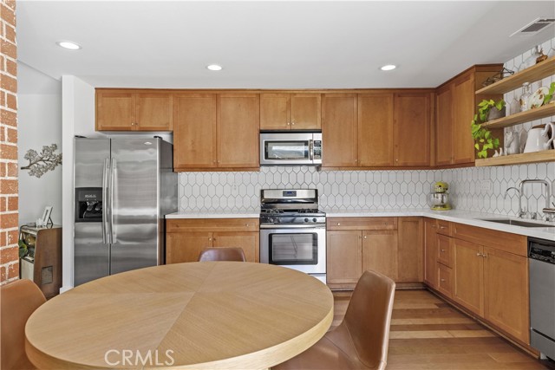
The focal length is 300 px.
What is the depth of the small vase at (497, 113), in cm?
285.2
